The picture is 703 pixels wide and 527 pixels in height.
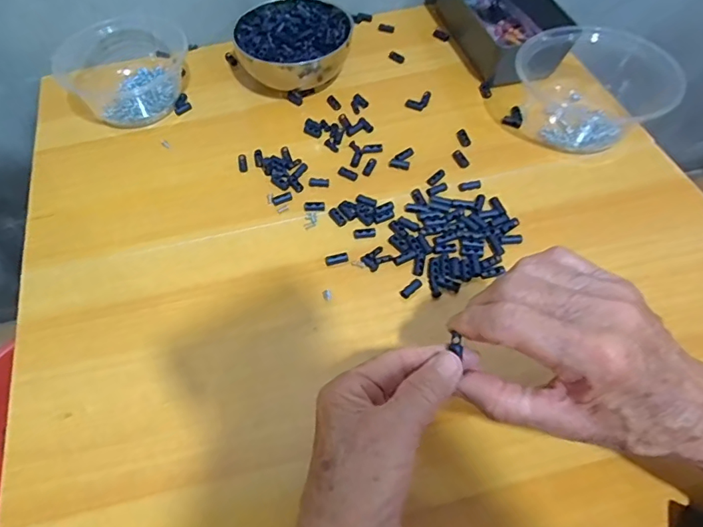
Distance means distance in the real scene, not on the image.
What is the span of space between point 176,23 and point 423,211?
371mm

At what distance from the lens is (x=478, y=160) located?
48.0 centimetres

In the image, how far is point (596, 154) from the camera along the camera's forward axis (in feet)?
1.591

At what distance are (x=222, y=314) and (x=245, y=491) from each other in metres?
0.133

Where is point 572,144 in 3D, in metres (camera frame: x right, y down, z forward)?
(0.207, -0.113, 0.494)

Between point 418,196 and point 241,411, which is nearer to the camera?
point 241,411

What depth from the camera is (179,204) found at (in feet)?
1.458

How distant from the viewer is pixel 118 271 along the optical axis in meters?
0.402

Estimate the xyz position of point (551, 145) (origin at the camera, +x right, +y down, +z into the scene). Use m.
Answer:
(0.189, -0.114, 0.498)

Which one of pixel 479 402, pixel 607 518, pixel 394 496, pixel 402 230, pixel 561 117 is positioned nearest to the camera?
pixel 394 496

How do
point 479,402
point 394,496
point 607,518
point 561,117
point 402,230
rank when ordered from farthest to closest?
1. point 561,117
2. point 402,230
3. point 607,518
4. point 479,402
5. point 394,496

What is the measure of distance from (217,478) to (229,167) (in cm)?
28.7

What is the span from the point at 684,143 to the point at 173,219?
1121mm

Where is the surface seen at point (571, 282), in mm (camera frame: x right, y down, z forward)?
(113, 10, 269)

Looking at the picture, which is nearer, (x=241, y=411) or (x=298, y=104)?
(x=241, y=411)

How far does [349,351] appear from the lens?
0.365 metres

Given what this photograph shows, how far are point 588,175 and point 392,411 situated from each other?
335 mm

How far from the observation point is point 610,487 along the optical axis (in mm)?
325

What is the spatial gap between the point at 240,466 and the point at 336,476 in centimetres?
11.6

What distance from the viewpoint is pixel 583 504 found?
0.321m

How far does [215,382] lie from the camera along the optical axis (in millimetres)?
345

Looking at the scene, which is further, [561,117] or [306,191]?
[561,117]

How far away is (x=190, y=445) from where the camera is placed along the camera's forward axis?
0.322 m
